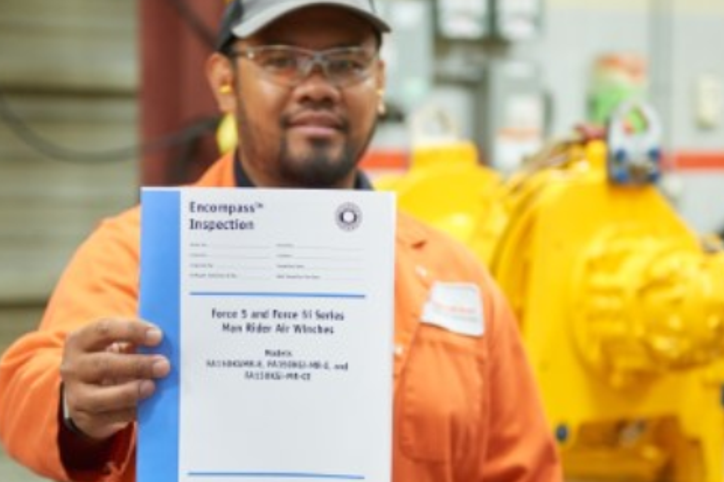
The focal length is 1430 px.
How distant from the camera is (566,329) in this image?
253 centimetres

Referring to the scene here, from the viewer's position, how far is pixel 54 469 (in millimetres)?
1452

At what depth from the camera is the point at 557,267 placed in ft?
8.24

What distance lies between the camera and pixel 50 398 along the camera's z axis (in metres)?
1.45

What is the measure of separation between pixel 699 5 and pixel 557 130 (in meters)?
0.79

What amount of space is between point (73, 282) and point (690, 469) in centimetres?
146

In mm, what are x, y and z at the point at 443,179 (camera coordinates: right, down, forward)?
(175, -131, 3074)

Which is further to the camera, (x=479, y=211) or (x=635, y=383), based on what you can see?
(x=479, y=211)

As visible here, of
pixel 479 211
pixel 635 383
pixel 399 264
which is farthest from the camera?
pixel 479 211

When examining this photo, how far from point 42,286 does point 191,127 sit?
633 millimetres

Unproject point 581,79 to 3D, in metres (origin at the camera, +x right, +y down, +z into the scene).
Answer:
(0.77, -0.57, 5.01)

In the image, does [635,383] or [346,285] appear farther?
[635,383]

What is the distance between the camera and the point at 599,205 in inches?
101

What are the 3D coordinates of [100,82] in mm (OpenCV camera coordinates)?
(-764, -464, 4200)

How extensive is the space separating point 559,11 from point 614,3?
0.81ft

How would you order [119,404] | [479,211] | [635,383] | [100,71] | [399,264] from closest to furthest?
[119,404]
[399,264]
[635,383]
[479,211]
[100,71]

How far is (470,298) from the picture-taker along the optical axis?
178cm

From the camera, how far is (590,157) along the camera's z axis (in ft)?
8.56

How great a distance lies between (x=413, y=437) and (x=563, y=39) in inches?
137

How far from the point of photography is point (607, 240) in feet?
8.36

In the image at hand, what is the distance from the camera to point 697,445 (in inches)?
105

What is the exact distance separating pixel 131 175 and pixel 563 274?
2.07 m

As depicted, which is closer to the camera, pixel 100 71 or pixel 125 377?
pixel 125 377
